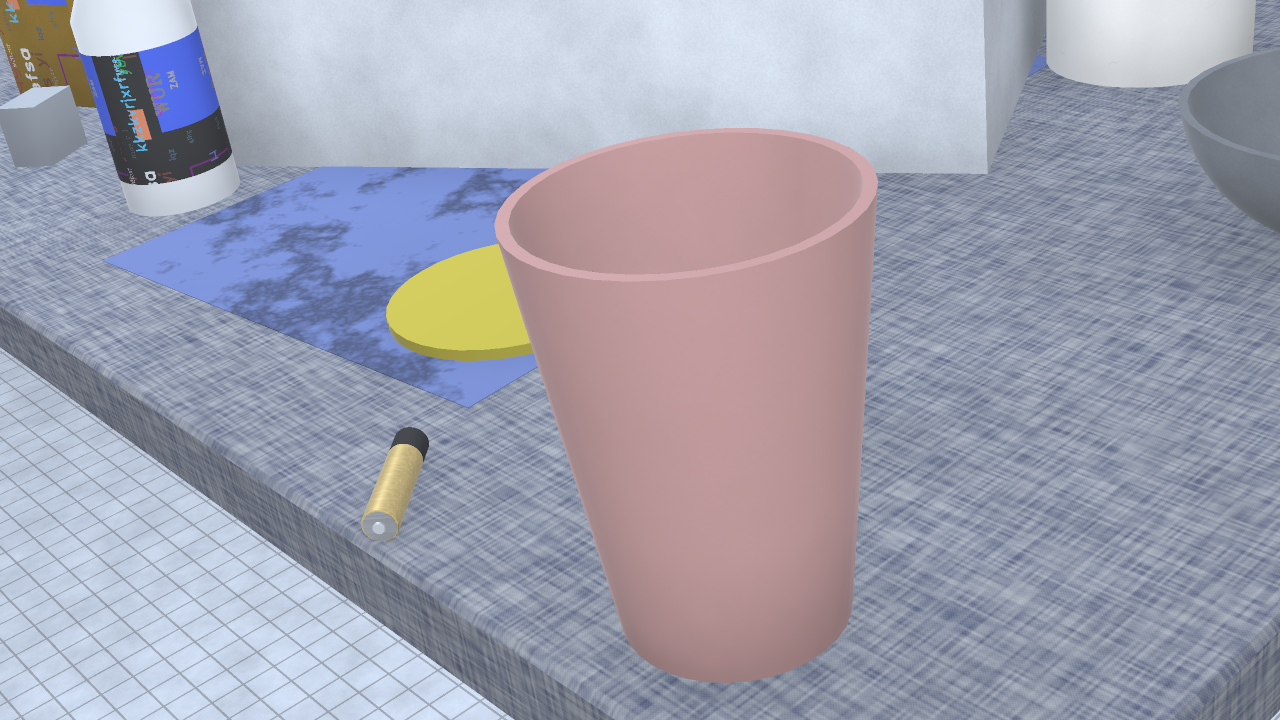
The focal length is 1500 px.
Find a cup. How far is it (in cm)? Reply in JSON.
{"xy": [708, 381], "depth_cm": 29.2}
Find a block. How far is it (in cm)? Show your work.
Position in the image: (42, 126)
Edges: (29, 89), (54, 164)
Size in pixels = √((54 - 29)² + (164 - 89)²) = 79 px
Real size ≈ 4.1 cm
Depth = focal length · real size / size in pixels = 1500 · 4.1 / 79 = 77.8 cm
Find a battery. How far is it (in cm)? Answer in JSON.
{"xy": [395, 485], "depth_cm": 41.5}
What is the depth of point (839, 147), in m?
0.33
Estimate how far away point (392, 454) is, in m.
0.43
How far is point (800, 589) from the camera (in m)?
0.33
